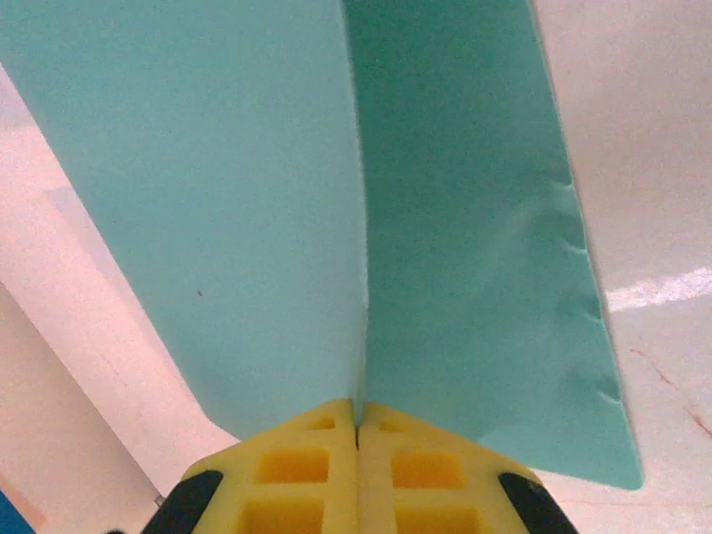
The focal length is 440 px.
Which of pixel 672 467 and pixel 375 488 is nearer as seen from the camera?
pixel 375 488

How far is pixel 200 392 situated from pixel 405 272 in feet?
0.776

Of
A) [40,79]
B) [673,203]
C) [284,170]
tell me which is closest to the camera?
[673,203]

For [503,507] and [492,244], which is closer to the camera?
[503,507]

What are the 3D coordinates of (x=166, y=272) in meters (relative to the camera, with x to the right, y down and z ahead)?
(-0.109, 0.003, 0.253)

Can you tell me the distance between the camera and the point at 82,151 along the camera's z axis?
0.804ft

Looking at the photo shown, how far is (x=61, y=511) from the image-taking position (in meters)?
0.593

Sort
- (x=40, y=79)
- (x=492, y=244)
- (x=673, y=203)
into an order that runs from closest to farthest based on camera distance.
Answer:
(x=673, y=203), (x=492, y=244), (x=40, y=79)

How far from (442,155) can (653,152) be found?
47mm

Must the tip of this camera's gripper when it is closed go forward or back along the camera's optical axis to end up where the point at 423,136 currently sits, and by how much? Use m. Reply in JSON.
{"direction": "forward", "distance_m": 0.024}

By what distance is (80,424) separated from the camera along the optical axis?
0.630 m

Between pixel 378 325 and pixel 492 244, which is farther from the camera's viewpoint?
pixel 378 325

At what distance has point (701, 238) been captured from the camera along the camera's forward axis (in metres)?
0.094

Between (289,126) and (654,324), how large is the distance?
0.120 meters

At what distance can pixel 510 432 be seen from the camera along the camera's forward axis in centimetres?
15.3

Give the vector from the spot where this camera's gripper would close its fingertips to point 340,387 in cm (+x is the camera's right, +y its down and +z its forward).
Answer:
(-0.7, 2.1, 10.5)

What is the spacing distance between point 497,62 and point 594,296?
64 mm

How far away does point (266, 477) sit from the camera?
6.8cm

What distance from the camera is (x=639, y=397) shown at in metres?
0.121

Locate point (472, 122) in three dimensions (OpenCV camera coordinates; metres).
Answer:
(0.029, -0.036, 0.108)

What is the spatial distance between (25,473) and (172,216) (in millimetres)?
587

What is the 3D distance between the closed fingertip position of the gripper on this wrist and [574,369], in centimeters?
7.1

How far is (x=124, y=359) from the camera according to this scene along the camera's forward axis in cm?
40.4

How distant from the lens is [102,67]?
0.195 metres

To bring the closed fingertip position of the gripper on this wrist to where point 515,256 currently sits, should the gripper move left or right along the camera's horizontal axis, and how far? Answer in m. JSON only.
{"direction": "right", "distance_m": 0.043}

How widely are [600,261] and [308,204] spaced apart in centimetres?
9.4

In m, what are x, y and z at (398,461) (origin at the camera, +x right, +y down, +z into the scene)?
(0.007, 0.031, 0.071)
